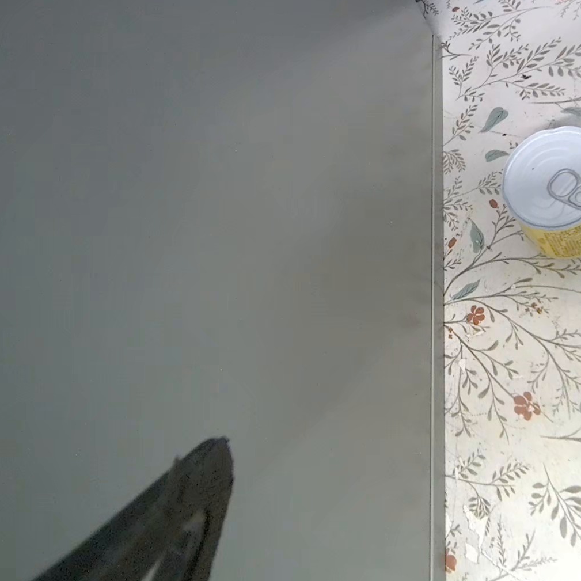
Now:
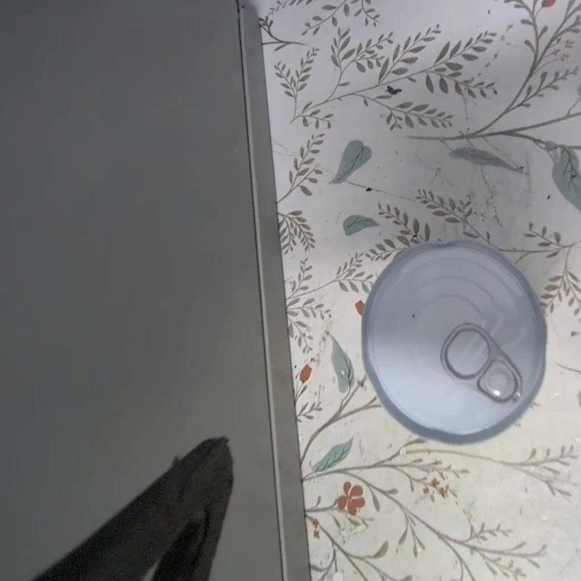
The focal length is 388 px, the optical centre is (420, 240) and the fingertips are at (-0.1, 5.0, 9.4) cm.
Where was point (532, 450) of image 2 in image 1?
out of view
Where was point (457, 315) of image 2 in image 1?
[558, 165]
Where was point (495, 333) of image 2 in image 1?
out of view
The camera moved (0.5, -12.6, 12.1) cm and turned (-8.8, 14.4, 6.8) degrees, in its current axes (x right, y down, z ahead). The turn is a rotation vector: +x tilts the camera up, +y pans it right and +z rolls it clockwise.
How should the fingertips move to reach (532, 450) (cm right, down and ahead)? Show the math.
In image 1: out of view, so can't triangulate
Depth by eye ≈ 19.4 cm
Right of the camera ≈ 5.7 cm
Down from the camera ≈ 9.9 cm
From the fingertips = (right, down, depth) - fingertips = (5.7, 9.9, 19.4) - (-0.1, 5.0, 9.4) = (5.8, 4.9, 10.0) cm
Between the fingers? no
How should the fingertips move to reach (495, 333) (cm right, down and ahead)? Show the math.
In image 1: out of view, so can't triangulate
Depth by eye ≈ 15.1 cm
Right of the camera ≈ 2.9 cm
Down from the camera ≈ 3.4 cm
From the fingertips = (right, down, depth) - fingertips = (2.9, 3.4, 15.1) - (-0.1, 5.0, 9.4) = (3.0, -1.6, 5.7) cm
Between the fingers? no
